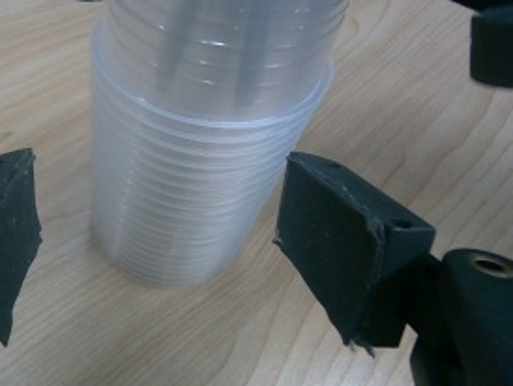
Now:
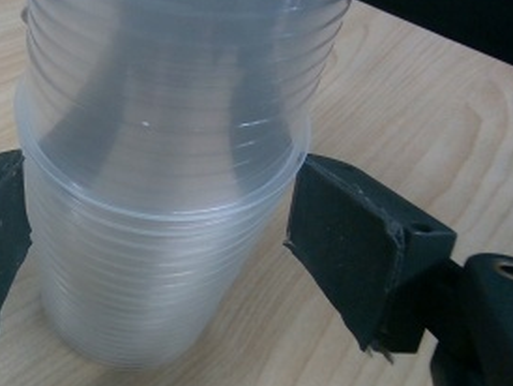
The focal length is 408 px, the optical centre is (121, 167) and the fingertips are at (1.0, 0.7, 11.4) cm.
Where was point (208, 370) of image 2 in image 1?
[240, 287]
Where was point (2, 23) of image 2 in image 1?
out of view
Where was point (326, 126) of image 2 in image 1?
[346, 89]
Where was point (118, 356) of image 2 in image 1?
[158, 275]
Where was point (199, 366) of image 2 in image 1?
[232, 284]
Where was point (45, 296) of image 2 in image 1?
[98, 225]
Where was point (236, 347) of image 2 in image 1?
[266, 269]
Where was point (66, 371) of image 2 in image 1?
[112, 289]
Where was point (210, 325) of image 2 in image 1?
[242, 251]
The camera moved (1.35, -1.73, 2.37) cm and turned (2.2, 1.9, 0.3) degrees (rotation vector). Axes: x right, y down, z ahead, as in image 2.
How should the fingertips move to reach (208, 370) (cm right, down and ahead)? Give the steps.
Same point in image 1: (240, 287)
Lens distortion: small
Corrected for the turn = (240, 287) rotated by (-2.2, -1.9, -0.3) degrees = (227, 302)
Disparity in y = 302 - 370 = -68 px
Pixels from centre = 302 - 167 = 135 px
Depth = (focal length * move down - pixels from centre * move ahead) / disparity = (408 * (-1.73) - 135 * 2.37) / (-68) = (-705.84 - 319.95) / (-68) = -1025.79 / (-68) = 15.1 cm
Right of the camera = (x - centre x) * depth / focal length = (208 - 121) * 15.1 / 408 = 3.2 cm
Down from the camera = (y - centre y) * depth / focal length = (370 - 167) * 15.1 / 408 = 7.5 cm
Offset = (right, down, depth) - fingertips = (3.2, 7.5, 15.1) - (1.0, 0.7, 11.4) = (2.2, 6.8, 3.7) cm
Is that point where the fingertips would close? no
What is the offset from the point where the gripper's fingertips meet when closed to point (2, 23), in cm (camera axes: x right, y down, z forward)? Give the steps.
Same point in image 1: out of view, so can't triangulate
Estimated depth ≈ 30.5 cm
Right of the camera = (x - centre x) * depth / focal length = (2 - 121) * 30.5 / 408 = -8.9 cm
Down from the camera = (y - centre y) * depth / focal length = (23 - 167) * 30.5 / 408 = -10.8 cm
Offset = (right, down, depth) - fingertips = (-8.9, -10.8, 30.5) - (1.0, 0.7, 11.4) = (-9.9, -11.5, 19.1) cm
Is that point where the fingertips would close? no
